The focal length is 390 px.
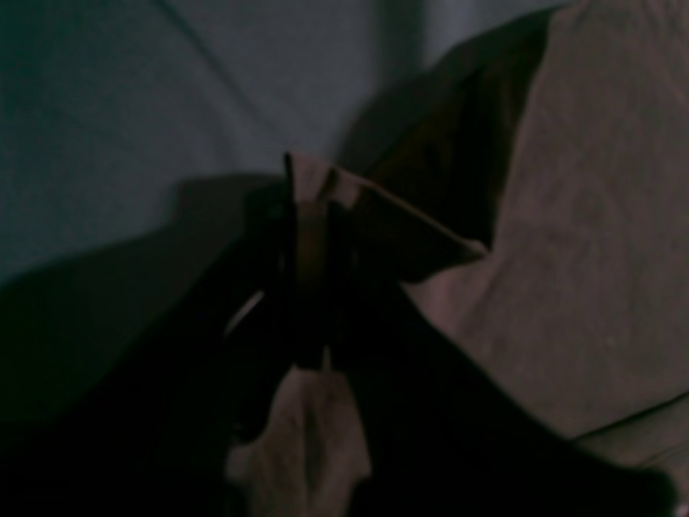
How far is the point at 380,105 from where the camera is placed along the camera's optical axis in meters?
0.13

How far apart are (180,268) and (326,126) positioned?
0.204 ft

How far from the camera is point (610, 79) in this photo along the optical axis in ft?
0.53

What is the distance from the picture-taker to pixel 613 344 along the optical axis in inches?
8.01

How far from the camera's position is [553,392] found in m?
0.20

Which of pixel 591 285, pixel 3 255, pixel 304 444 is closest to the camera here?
pixel 3 255

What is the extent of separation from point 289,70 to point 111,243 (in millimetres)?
71

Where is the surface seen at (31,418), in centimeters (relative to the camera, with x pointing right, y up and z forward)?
(-9.4, -4.8, 10.7)

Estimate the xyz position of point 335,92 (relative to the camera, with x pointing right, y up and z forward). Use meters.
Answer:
(-0.003, 0.050, 0.119)

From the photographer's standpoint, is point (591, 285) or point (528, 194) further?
point (591, 285)

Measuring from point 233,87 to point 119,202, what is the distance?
0.04 meters

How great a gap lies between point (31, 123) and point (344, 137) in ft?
0.28

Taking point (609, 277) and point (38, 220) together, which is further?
point (609, 277)

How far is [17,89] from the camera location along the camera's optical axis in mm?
88

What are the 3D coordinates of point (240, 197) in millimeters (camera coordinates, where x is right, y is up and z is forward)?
(-32, 18, 116)

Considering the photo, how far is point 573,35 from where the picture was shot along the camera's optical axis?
5.84 inches

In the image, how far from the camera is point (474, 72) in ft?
0.45

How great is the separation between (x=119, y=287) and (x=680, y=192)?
0.24m

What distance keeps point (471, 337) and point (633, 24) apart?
0.14 m

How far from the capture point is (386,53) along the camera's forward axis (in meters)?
0.12

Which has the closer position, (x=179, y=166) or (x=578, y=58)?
(x=179, y=166)

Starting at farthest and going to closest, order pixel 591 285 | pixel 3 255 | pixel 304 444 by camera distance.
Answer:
pixel 591 285
pixel 304 444
pixel 3 255

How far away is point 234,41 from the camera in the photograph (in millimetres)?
105
